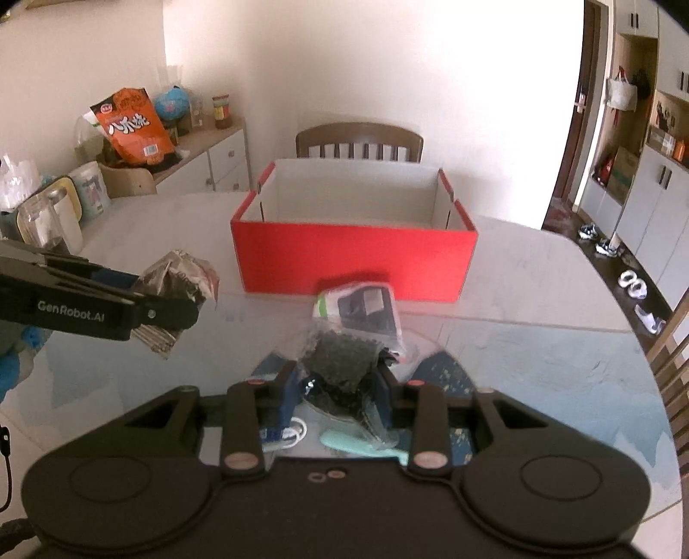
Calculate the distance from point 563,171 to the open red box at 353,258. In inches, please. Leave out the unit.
123.3
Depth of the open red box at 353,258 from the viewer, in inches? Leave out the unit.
14.3
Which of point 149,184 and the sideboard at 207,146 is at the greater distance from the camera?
sideboard at 207,146
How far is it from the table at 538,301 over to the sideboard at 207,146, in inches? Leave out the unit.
39.3
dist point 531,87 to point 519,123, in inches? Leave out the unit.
6.3
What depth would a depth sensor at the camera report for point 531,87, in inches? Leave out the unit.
32.9
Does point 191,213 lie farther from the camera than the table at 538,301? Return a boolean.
True
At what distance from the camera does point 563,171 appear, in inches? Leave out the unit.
92.1
